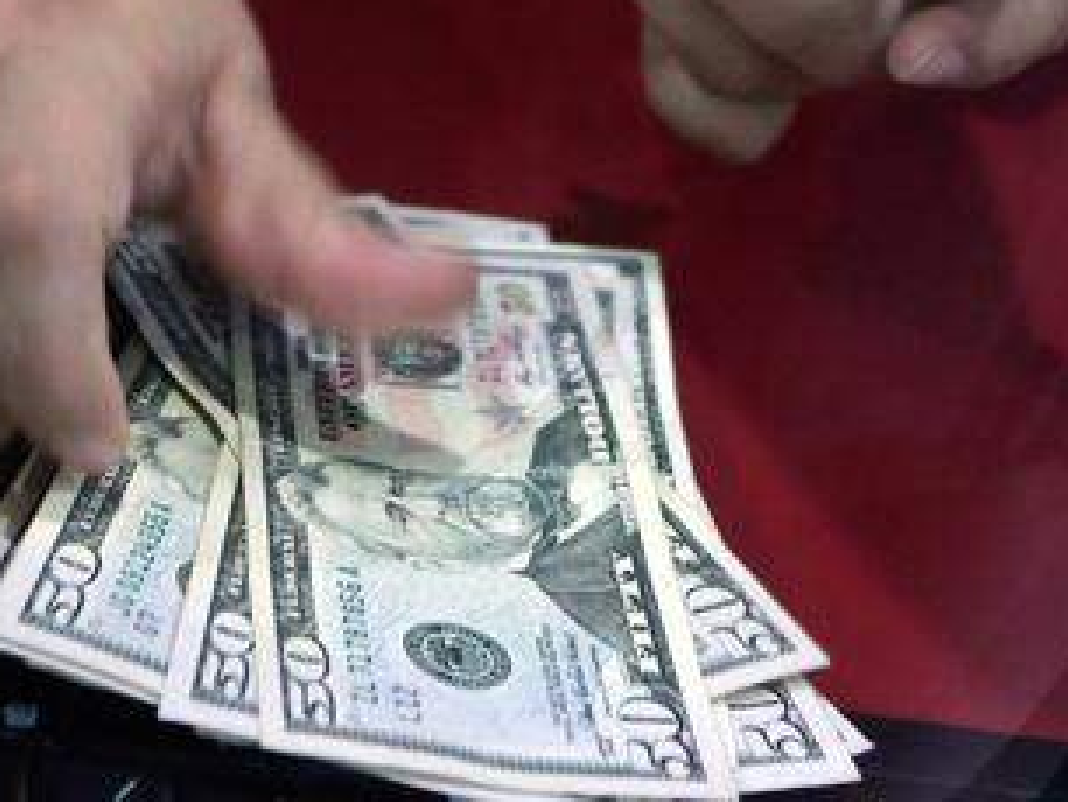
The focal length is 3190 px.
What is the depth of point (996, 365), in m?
0.609
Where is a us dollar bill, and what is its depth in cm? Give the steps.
Position in the image: (698, 548)
Edges: (152, 344), (824, 653)
Size in pixels = sqrt((824 - 152)^2 + (653 - 344)^2) = 740 px
Real size ≈ 12.4 cm
Distance = focal length * real size / size in pixels = 3190 * 12.4 / 740 = 53.5 cm
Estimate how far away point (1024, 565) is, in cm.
56.0
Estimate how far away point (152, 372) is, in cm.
54.6
